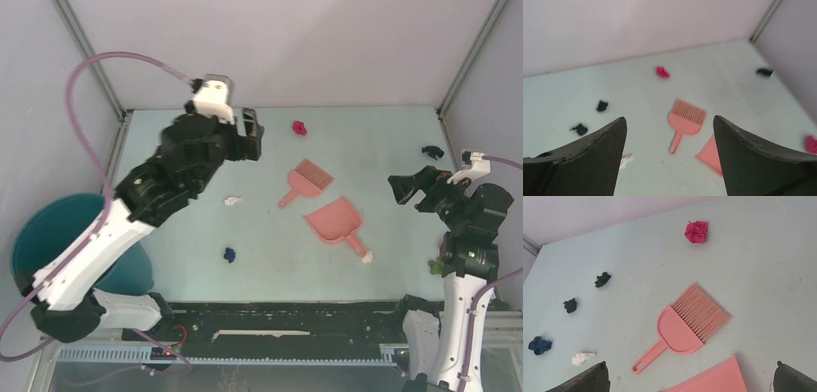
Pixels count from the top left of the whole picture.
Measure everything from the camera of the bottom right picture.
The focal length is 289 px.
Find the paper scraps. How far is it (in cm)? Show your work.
Pixel: (697, 231)
Endpoints: (685, 231), (708, 233)
Size in the image = √((708 − 685)² + (233 − 231)²) = 23 px
Real size ≈ 4.7 cm
Depth = focal length × real size / size in the image = 289 × 4.7 / 23 = 59.1 cm
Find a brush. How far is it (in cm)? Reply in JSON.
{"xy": [689, 326], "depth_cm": 51.5}
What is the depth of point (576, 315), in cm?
69.0
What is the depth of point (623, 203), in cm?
72.3
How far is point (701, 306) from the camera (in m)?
0.52
